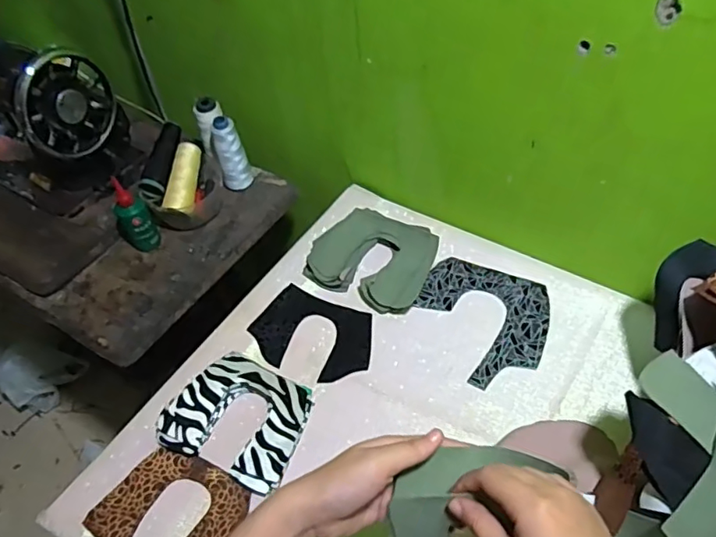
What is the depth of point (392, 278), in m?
0.763
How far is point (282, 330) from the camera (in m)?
0.736
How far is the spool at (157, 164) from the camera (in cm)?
84.0
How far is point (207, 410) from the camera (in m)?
0.647
